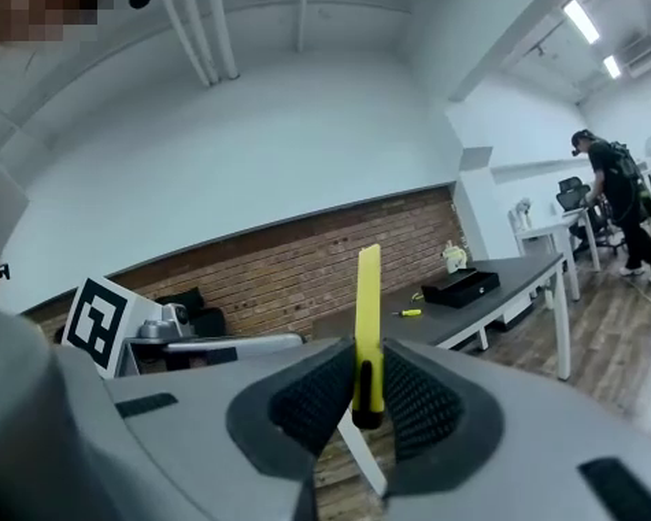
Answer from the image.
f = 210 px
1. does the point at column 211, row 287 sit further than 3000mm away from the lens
No.
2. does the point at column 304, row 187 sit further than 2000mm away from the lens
No.
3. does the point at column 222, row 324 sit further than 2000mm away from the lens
No.
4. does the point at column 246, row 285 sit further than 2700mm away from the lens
No.
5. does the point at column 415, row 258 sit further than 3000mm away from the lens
No.
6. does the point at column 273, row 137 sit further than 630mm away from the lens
Yes.
